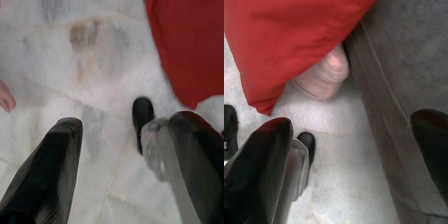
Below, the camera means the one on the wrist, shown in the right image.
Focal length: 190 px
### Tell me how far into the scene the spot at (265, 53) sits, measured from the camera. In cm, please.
Somewhere near 33.1 cm.

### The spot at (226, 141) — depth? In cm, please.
56.8 cm, roughly.

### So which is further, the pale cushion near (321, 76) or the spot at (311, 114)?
the spot at (311, 114)

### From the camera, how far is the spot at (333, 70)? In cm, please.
It's 38.6 cm away.

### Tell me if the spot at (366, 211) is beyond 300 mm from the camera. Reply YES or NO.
YES

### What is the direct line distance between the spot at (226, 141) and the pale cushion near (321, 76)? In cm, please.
Around 38.5 cm.

